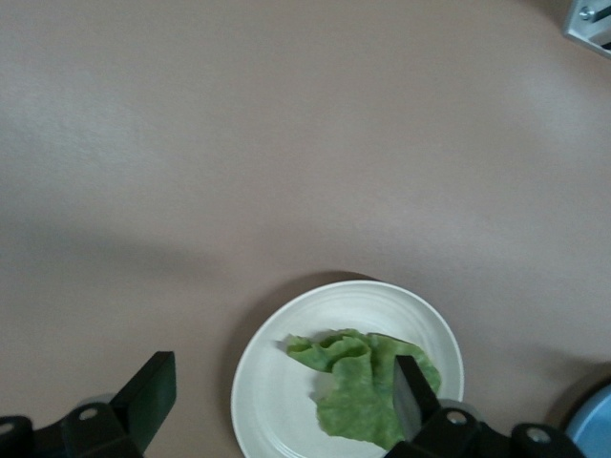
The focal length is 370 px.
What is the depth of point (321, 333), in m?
0.312
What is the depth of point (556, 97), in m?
0.333
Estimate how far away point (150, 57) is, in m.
0.275
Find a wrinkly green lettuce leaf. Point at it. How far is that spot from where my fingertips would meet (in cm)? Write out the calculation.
Where the fingertips would meet: pixel (285, 372), depth ≈ 16.4 cm
Wrinkly green lettuce leaf: pixel (357, 410), depth ≈ 31.6 cm
Ahead = object depth - fingertip depth = 31.6 - 16.4 = 15.2 cm
Right of the fingertips ≈ 5.2 cm
Down from the fingertips ≈ 9.0 cm
Straight-line distance = √(ahead² + right² + down²) = √(15.2² + 5.2² + 9.0²) = 18.4 cm
